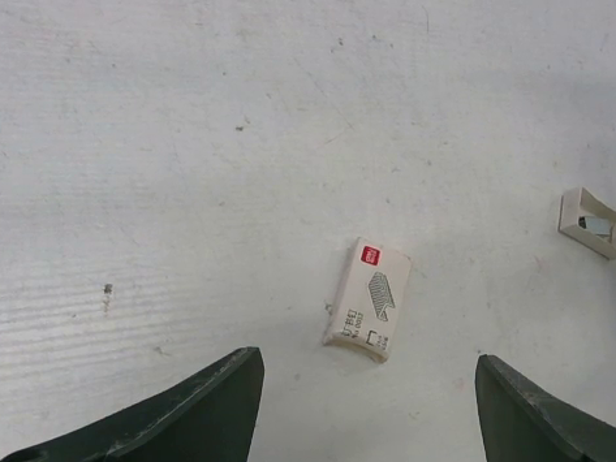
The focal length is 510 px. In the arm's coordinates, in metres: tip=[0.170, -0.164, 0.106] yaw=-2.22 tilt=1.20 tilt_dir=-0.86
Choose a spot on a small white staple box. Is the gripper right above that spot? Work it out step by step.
Small white staple box: pixel (370, 301)
Going straight down, the gripper lands at: (273, 388)
Offset right in the image ~ 0.039 m
Offset up in the image ~ 0.042 m
Image right, in the arm's axes = (cos(yaw), sin(yaw)) = (cos(-2.22), sin(-2.22)) = (-0.605, -0.797)
Image up, in the arm's axes = (-sin(yaw), cos(yaw)) = (0.797, -0.605)
Move = offset right * image right + offset up * image up = 0.039 * (-0.605, -0.797) + 0.042 * (0.797, -0.605) = (0.010, -0.056) m
Target = tip + move = (0.170, -0.164) + (0.010, -0.056) = (0.180, -0.220) m
Distance to move = sqrt(0.010**2 + (-0.056)**2) = 0.057 m
Lined up (within 0.02 m)? 0.057 >= 0.02, so no
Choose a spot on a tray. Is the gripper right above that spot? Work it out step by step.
Tray: pixel (594, 221)
Going straight down, the gripper lands at: (273, 388)
Offset right in the image ~ 0.211 m
Offset up in the image ~ 0.125 m
Image right, in the arm's axes = (cos(yaw), sin(yaw)) = (cos(-2.22), sin(-2.22)) = (-0.605, -0.797)
Image up, in the arm's axes = (-sin(yaw), cos(yaw)) = (0.797, -0.605)
Move = offset right * image right + offset up * image up = 0.211 * (-0.605, -0.797) + 0.125 * (0.797, -0.605) = (-0.028, -0.244) m
Target = tip + move = (0.170, -0.164) + (-0.028, -0.244) = (0.142, -0.408) m
Distance to move = sqrt((-0.028)**2 + (-0.244)**2) = 0.246 m
Lined up (within 0.02 m)? 0.246 >= 0.02, so no
